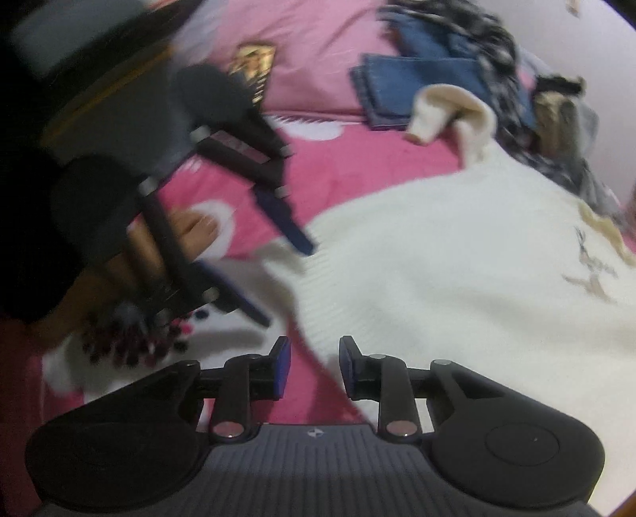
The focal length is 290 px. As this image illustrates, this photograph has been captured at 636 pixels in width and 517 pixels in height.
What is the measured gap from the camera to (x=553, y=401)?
6.34 inches

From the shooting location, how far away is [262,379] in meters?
0.090

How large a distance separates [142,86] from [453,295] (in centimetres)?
25.4

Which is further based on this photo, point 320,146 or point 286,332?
point 320,146

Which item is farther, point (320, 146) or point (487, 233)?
point (320, 146)

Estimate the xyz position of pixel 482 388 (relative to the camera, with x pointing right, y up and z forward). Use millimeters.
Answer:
(48, -33, 71)

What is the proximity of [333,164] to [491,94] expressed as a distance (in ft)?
1.344

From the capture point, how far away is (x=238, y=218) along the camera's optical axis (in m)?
0.275

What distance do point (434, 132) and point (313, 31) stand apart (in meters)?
0.301

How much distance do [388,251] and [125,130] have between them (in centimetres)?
21.8

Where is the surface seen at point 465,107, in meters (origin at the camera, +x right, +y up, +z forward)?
(0.265, 0.292, 0.417)

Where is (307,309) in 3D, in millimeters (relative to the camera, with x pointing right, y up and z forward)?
(-6, -26, 207)

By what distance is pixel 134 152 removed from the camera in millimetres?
108

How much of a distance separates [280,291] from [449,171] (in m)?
0.324

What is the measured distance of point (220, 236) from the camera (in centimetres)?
26.0

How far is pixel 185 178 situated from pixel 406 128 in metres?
0.384

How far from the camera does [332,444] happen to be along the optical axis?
2.11 inches

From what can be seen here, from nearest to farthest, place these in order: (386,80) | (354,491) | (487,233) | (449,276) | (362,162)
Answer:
(354,491)
(449,276)
(487,233)
(362,162)
(386,80)

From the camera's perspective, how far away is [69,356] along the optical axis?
7.04 inches

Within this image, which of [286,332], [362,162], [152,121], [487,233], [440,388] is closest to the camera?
[440,388]

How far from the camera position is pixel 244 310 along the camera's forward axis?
0.557 feet

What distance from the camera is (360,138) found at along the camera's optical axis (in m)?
0.420
